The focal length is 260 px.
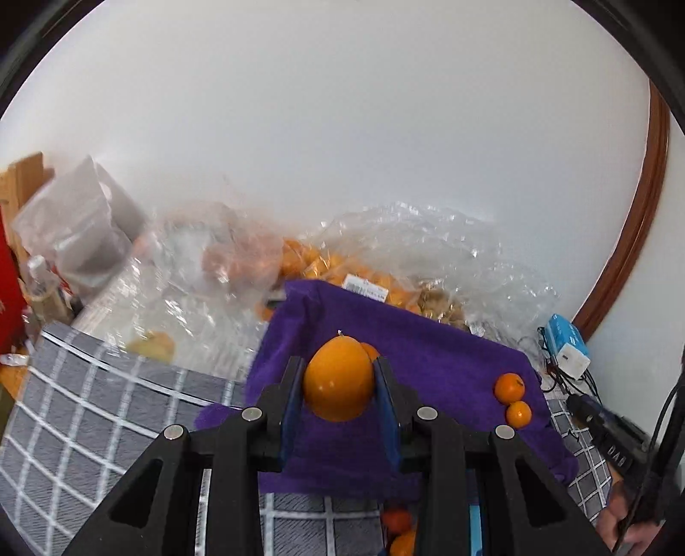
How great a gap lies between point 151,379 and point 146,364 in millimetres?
15

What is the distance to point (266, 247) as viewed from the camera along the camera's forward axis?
30.8 cm

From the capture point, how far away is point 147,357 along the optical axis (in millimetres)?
182

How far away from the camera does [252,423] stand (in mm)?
72

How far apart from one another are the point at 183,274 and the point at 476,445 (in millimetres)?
268

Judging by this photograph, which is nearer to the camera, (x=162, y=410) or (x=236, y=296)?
(x=162, y=410)

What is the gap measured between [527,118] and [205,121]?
20.39 inches

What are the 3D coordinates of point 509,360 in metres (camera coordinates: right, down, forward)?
(0.242, 0.090, 0.310)

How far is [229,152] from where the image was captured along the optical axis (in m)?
0.333

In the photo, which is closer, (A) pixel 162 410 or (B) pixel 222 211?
(A) pixel 162 410

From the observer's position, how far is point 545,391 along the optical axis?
1.017ft

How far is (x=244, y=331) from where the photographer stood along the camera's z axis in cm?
24.6

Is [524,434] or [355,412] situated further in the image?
[524,434]

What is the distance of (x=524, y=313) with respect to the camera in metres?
0.388

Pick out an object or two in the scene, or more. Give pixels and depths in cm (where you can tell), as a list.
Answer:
- grey checked mat (107, 406)
- purple towel (428, 364): 29.4 cm

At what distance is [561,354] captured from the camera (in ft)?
1.217

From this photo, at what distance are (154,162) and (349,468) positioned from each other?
50.4 cm

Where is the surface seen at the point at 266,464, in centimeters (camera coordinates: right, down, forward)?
(-2.1, 4.9, 6.4)
